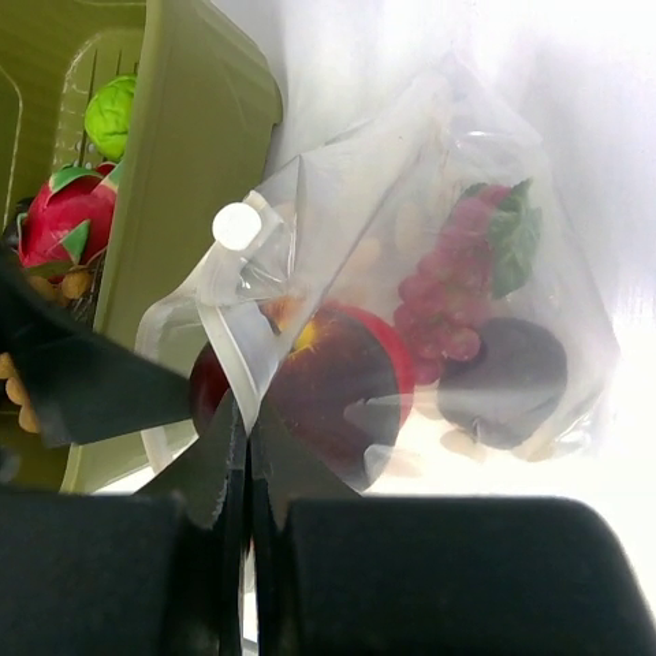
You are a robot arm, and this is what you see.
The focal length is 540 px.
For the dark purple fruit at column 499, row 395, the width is 5.2 cm.
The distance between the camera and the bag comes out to 30.4 cm.
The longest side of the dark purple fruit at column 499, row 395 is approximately 7.3 cm.
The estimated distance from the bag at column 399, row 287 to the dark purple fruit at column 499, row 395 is 8.0 cm.
